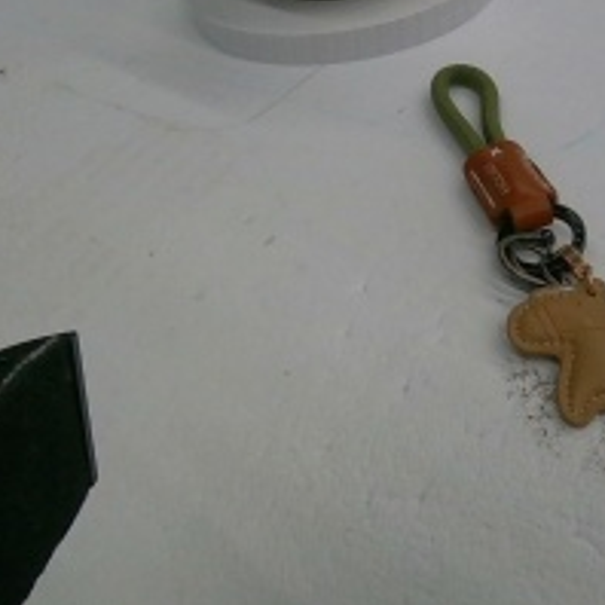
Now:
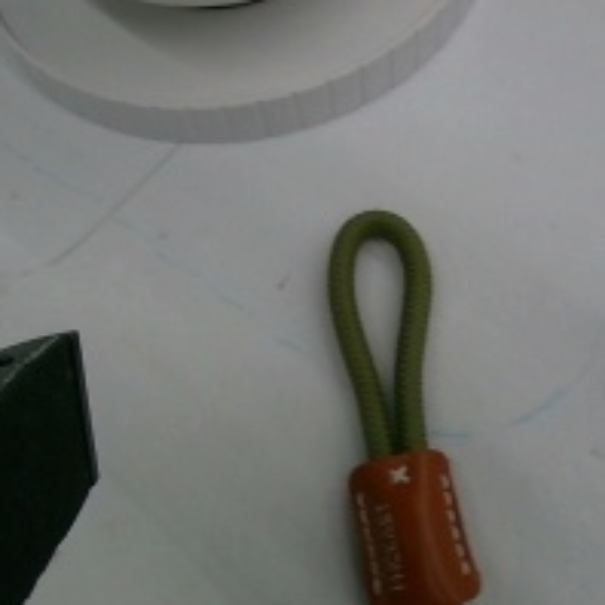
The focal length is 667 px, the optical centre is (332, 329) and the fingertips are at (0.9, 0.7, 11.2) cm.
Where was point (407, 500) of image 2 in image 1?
[502, 159]
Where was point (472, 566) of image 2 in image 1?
[550, 188]
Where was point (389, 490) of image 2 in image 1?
[491, 157]
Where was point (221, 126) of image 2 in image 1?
[350, 43]
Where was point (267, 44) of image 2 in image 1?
[376, 3]
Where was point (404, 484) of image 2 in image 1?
[499, 154]
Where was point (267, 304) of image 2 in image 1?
[393, 119]
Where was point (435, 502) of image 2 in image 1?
[519, 158]
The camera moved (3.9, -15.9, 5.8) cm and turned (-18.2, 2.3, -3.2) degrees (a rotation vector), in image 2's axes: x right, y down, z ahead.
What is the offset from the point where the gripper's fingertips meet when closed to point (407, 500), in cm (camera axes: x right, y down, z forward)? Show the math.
In image 1: (502, 159)
Lens distortion: small
Without the rotation = (502, 159) rotated by (18.2, -2.3, 3.2) degrees = (513, -81)
Disparity in y = -81 - 500 = -581 px
Pixels from centre = -81 - 329 = -410 px
Depth = (focal length * move down - pixels from centre * move ahead) / disparity = (667 * (-15.9) - (-410) * 5.8) / (-581) = (-10605.3 - (-2378)) / (-581) = -8227.3 / (-581) = 14.2 cm
Right of the camera = (x - centre x) * depth / focal length = (407 - 332) * 14.2 / 667 = 1.6 cm
Down from the camera = (y - centre y) * depth / focal length = (500 - 329) * 14.2 / 667 = 3.6 cm
From the fingertips = (right, down, depth) - fingertips = (1.6, 3.6, 14.2) - (0.9, 0.7, 11.2) = (0.7, 2.9, 3.0) cm
Between the fingers? no
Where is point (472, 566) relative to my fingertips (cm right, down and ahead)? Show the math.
In image 1: (550, 188)
Lens distortion: small
Without the rotation = (550, 188) rotated by (18.2, -2.3, 3.2) degrees = (561, -40)
Disparity in y = -40 - 566 = -606 px
Pixels from centre = -40 - 329 = -369 px
Depth = (focal length * move down - pixels from centre * move ahead) / disparity = (667 * (-15.9) - (-369) * 5.8) / (-606) = (-10605.3 - (-2140.2)) / (-606) = -8465.1 / (-606) = 14.0 cm
Right of the camera = (x - centre x) * depth / focal length = (472 - 332) * 14.0 / 667 = 2.9 cm
Down from the camera = (y - centre y) * depth / focal length = (566 - 329) * 14.0 / 667 = 5.0 cm
From the fingertips = (right, down, depth) - fingertips = (2.9, 5.0, 14.0) - (0.9, 0.7, 11.2) = (2.0, 4.3, 2.8) cm
Between the fingers? no
